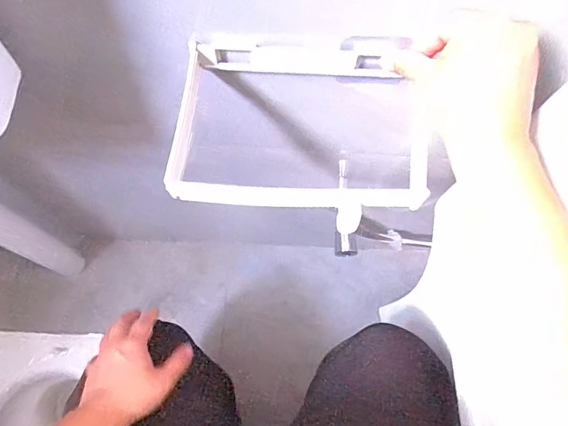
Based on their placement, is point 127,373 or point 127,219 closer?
point 127,373

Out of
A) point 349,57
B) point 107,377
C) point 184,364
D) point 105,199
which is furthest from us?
point 105,199

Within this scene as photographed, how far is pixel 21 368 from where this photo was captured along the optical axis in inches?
31.37

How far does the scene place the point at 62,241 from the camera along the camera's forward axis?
0.764m

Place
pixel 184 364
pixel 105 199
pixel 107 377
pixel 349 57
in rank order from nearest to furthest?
pixel 349 57 < pixel 107 377 < pixel 184 364 < pixel 105 199

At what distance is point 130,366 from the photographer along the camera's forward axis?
1.427 feet

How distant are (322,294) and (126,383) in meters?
0.476

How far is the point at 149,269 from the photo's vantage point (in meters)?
0.848

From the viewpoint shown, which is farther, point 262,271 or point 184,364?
point 262,271

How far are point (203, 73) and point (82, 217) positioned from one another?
0.502 meters

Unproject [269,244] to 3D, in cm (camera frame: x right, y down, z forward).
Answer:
(-2.8, 6.2, 84.7)

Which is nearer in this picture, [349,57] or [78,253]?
[349,57]

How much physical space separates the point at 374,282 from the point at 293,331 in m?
0.187

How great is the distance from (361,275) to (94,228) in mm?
511

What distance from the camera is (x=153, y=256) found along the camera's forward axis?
0.851 meters

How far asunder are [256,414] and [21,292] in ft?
1.638

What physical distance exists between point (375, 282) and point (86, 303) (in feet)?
1.832

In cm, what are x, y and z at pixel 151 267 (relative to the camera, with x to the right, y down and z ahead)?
(-26.2, 10.7, 84.9)

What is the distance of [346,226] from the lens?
327 millimetres

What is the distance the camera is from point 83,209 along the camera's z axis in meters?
0.759

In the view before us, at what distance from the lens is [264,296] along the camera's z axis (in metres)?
0.844

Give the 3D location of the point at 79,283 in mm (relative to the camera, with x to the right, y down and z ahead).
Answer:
(-390, 134, 818)

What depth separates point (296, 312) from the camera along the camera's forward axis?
0.841 m
